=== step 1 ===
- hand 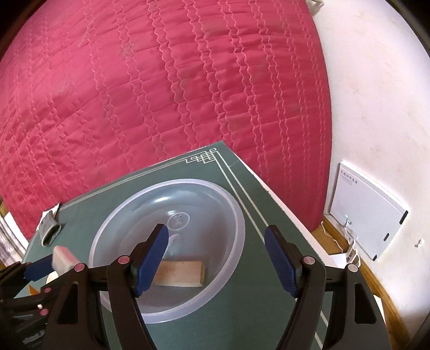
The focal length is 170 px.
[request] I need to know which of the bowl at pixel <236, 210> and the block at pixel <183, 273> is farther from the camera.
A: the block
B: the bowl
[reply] B
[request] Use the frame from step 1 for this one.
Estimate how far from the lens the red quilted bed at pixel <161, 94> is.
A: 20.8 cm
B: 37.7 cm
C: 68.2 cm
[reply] B
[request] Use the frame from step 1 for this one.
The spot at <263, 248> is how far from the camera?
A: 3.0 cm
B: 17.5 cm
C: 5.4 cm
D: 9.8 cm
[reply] B
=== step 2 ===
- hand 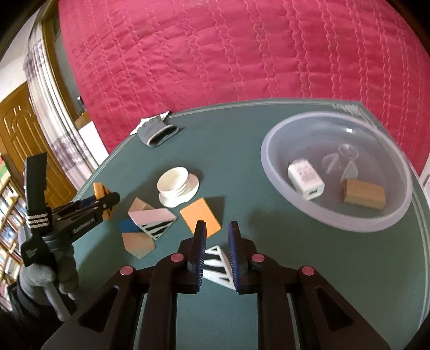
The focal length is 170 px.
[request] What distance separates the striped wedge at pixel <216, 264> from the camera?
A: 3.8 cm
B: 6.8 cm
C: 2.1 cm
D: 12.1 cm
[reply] D
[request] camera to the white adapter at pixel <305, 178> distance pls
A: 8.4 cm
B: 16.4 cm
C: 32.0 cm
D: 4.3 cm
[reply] B
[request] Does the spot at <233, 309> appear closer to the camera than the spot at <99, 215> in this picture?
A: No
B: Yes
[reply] B
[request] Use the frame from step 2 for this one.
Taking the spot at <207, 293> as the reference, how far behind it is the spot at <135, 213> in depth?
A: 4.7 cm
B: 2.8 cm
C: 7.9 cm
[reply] A
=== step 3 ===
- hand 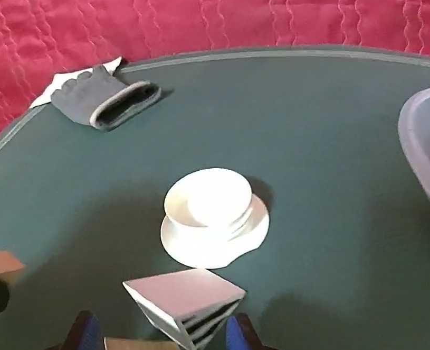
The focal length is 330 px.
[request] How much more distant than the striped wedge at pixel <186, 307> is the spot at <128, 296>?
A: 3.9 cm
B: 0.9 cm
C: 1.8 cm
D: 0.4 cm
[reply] A
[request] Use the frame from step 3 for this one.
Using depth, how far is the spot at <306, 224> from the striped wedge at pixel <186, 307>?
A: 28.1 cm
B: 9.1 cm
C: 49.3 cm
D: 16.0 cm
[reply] B
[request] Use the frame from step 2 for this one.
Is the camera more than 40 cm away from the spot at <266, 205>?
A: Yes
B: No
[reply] B
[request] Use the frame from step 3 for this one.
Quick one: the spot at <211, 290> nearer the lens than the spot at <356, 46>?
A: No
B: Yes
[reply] B
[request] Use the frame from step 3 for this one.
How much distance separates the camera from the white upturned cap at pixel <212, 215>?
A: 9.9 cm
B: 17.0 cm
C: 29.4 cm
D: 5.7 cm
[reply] B
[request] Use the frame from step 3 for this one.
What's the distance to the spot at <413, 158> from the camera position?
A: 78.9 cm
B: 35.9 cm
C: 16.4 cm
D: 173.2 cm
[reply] C
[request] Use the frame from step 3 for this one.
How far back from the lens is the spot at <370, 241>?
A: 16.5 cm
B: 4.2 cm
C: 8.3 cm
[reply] A
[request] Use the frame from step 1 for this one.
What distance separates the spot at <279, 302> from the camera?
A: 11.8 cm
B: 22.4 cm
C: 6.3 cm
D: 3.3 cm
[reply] A
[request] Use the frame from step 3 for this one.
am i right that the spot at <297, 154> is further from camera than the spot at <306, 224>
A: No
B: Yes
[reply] B
